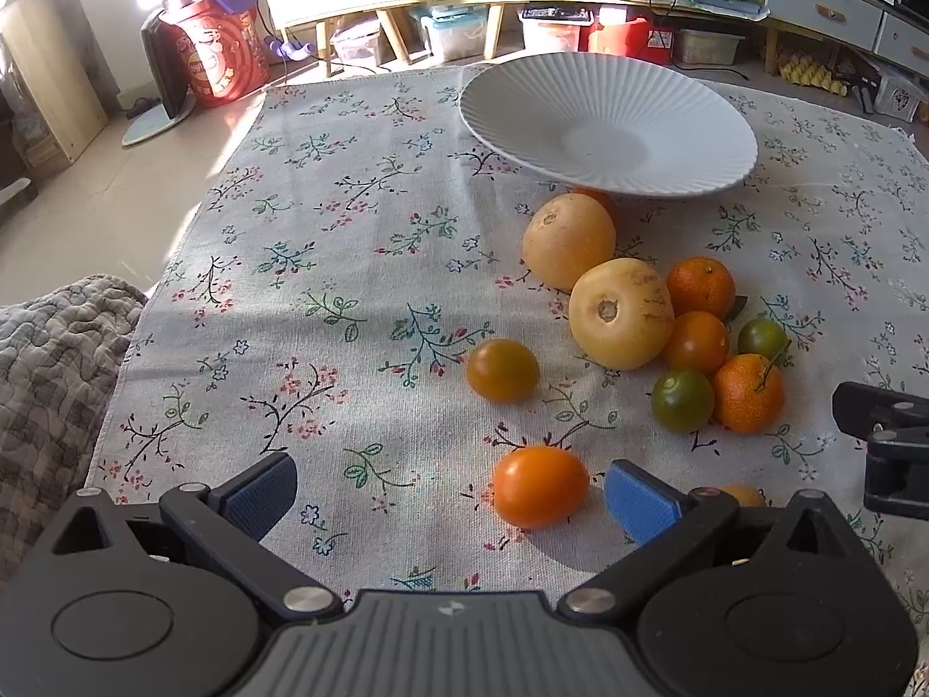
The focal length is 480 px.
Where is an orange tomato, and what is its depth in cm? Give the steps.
Location: (541, 486)
Edges: (537, 445), (545, 527)
Apparent size = √((545 − 537)² + (527 − 445)²) = 82 px
Real size ≈ 3.2 cm
Distance from the camera = focal length × real size ÷ apparent size = 480 × 3.2 ÷ 82 = 18.7 cm
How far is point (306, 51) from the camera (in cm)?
105.4
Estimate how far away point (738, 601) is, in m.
0.05
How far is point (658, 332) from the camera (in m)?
0.20
